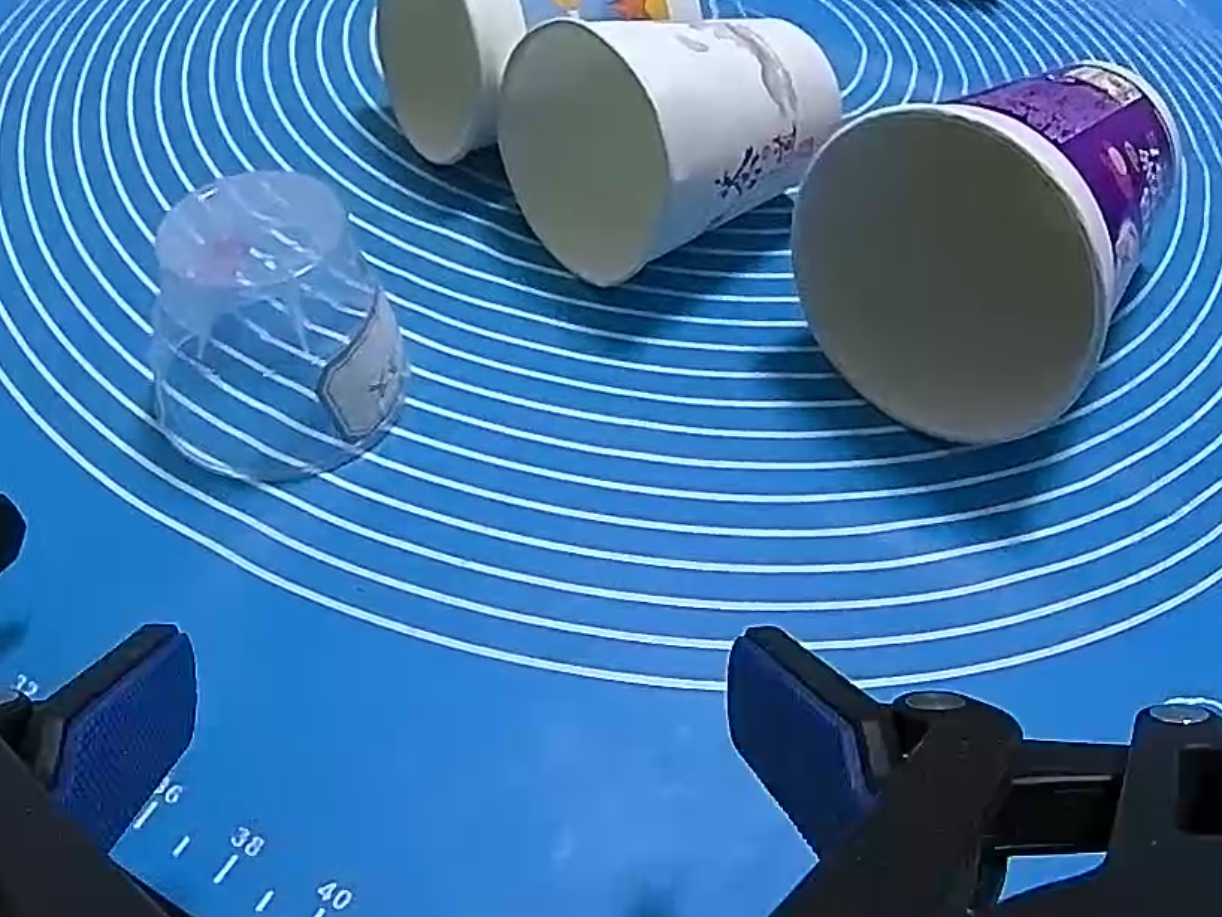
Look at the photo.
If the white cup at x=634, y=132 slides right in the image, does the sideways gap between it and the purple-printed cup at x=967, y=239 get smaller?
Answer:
yes
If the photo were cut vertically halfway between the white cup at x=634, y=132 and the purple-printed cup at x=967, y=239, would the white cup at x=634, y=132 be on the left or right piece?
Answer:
left
